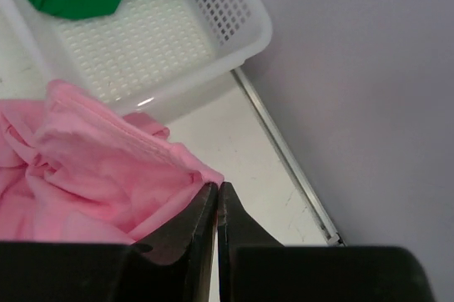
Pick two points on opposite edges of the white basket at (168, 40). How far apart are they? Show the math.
True size ≈ 27.5 cm
Edge pixels: (15, 31), (271, 31)
Apparent size = 271 − 15 = 256 px
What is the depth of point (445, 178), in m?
0.342
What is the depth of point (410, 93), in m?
0.325
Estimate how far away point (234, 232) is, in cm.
9.0
